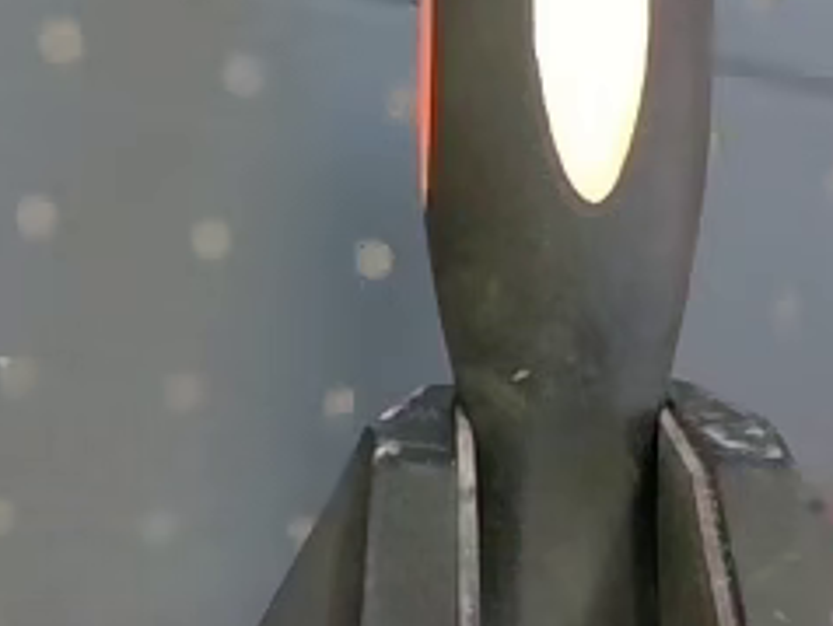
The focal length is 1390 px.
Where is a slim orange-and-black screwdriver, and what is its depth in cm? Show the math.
Position in the image: (558, 183)
Endpoints: (439, 283), (684, 283)
Apparent span = 684 − 439 = 245 px
Real span ≈ 2.0 cm
Depth = focal length × real span ÷ apparent span = 1390 × 2.0 ÷ 245 = 11.3 cm
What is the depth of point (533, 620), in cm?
11.4
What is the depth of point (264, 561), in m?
0.23
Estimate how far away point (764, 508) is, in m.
0.10
